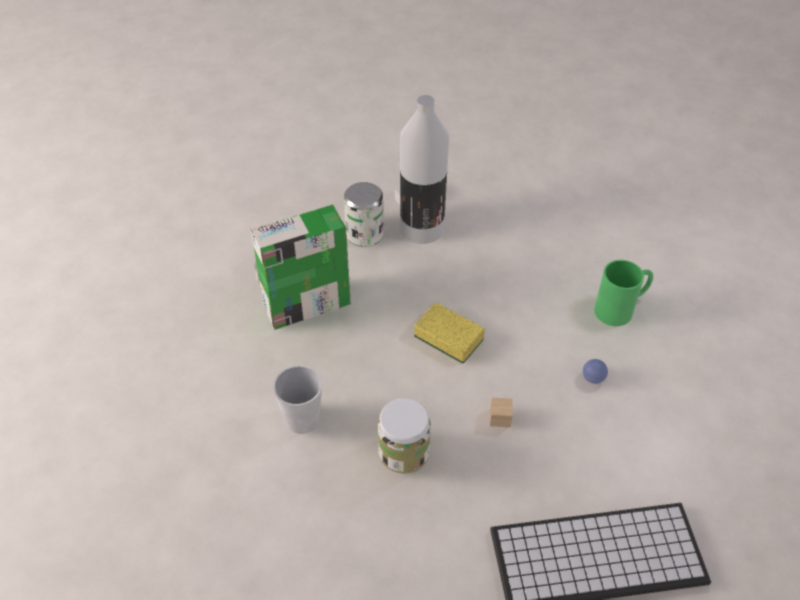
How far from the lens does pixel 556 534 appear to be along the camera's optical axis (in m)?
1.380

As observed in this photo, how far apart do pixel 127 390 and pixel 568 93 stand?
1188mm

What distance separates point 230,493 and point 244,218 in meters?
0.615

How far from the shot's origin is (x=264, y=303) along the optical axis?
1.665 metres

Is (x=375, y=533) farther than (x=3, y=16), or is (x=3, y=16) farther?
(x=3, y=16)

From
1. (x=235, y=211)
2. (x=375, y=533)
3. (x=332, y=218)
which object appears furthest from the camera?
(x=235, y=211)

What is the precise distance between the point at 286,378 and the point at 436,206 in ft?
1.520

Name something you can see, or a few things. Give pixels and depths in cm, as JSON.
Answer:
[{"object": "bottle", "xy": [423, 174], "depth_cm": 165.6}, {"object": "keyboard", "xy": [599, 555], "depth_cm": 135.6}]

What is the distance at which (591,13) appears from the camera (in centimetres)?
231.9

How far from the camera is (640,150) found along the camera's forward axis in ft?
6.483

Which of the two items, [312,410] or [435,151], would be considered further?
[435,151]

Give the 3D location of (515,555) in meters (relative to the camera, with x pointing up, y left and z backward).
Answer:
(-0.378, -0.171, -1.359)

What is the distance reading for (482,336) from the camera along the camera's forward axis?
1622 mm

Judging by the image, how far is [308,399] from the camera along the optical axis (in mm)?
1526

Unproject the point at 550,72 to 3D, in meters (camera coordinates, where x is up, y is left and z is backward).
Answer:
(0.535, -0.354, -2.157)

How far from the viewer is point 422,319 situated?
162.7 centimetres

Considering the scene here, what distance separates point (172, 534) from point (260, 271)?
45.9 cm

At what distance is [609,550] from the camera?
1.362m
